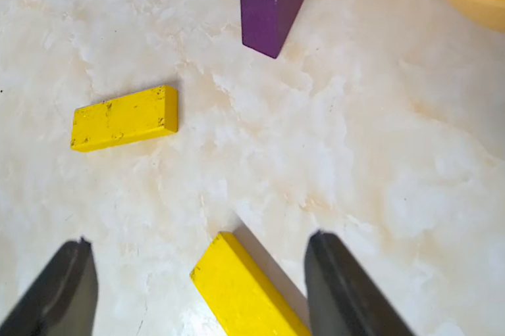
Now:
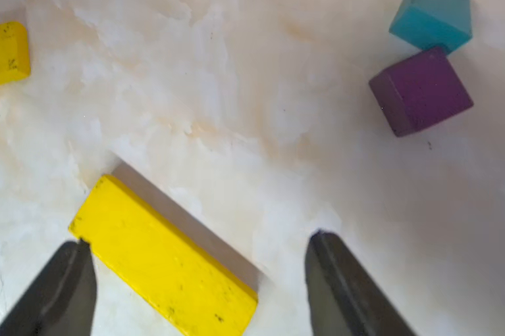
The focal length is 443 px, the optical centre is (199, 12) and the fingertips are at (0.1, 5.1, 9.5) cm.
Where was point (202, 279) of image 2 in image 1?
out of view
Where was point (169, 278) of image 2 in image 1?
out of view
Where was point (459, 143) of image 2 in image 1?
out of view
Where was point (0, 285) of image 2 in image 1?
[145, 309]
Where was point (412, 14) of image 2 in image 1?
out of view
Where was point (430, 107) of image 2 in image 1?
out of view
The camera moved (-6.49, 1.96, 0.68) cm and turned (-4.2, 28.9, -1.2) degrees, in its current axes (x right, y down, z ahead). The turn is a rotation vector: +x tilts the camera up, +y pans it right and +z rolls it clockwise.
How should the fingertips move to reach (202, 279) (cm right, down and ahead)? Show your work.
In image 1: out of view, so can't triangulate
Depth ≈ 20.0 cm
Right of the camera ≈ 0.2 cm
Down from the camera ≈ 11.3 cm
From the fingertips = (right, down, depth) - fingertips = (0.2, 11.3, 20.0) - (0.1, 5.1, 9.5) = (0.1, 6.2, 10.5) cm
Between the fingers? no
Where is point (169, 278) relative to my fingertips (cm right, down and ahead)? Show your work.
In image 1: out of view, so can't triangulate
Depth ≈ 20.1 cm
Right of the camera ≈ -1.4 cm
Down from the camera ≈ 11.3 cm
From the fingertips = (right, down, depth) - fingertips = (-1.4, 11.3, 20.1) - (0.1, 5.1, 9.5) = (-1.5, 6.2, 10.6) cm
Between the fingers? no
